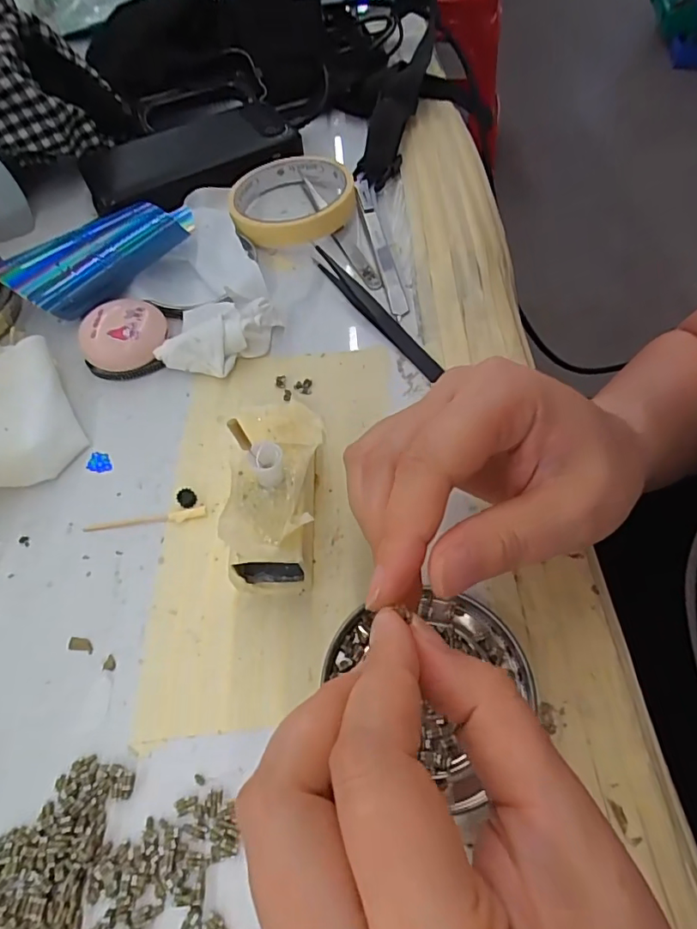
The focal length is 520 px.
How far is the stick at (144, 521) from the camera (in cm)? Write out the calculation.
Edge pixels: (85, 532), (206, 510)
Real size ≈ 5.9 cm
Size in the image = √((206 - 85)² + (532 - 510)²) = 123 px
Depth = focal length × real size / size in the image = 520 × 5.9 / 123 = 24.9 cm
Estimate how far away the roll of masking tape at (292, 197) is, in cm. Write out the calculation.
Edge pixels: (228, 201), (355, 201)
Real size ≈ 8.8 cm
Size in the image = 355 - 228 = 127 px
Depth = focal length × real size / size in the image = 520 × 8.8 / 127 = 36.0 cm
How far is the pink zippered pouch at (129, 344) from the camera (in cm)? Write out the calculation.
Edge pixels: (82, 320), (181, 320)
Real size ≈ 5.8 cm
Size in the image = 181 - 82 = 99 px
Depth = focal length × real size / size in the image = 520 × 5.8 / 99 = 30.5 cm
